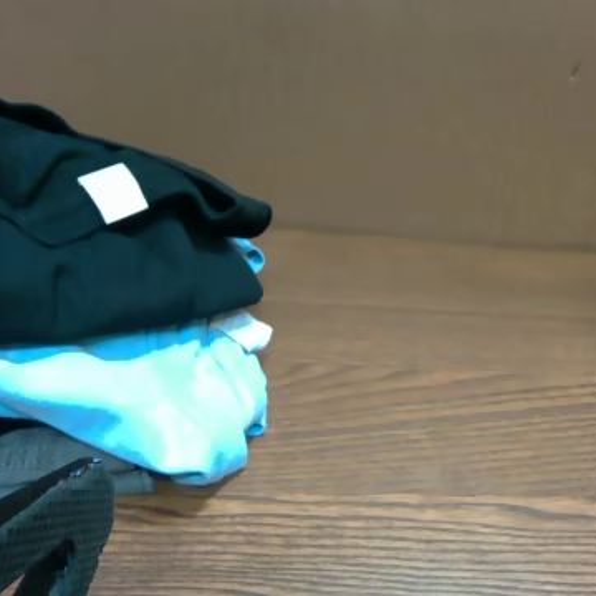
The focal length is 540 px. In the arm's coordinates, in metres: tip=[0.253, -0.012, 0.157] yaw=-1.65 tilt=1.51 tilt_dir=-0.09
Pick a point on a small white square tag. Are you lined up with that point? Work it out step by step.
Small white square tag: at (111, 196)
Where the gripper would land, going straight down: below the image
Gap right in the image ≈ -0.141 m
Gap up in the image ≈ 0.227 m
Image right, in the arm's axes = (cos(yaw), sin(yaw)) = (cos(-1.65), sin(-1.65)) = (-0.079, -0.997)
Image up, in the arm's axes = (-sin(yaw), cos(yaw)) = (0.997, -0.079)
Move = gap right × image right + gap up × image up = -0.141 × (-0.079, -0.997) + 0.227 × (0.997, -0.079) = (0.237, 0.123) m
Goal = tip + move = (0.253, -0.012) + (0.237, 0.123) = (0.490, 0.111) m
Length of the move = √(0.237² + 0.123²) = 0.267 m
Lined up (within 0.02 m)? 0.267 ≥ 0.02, so no
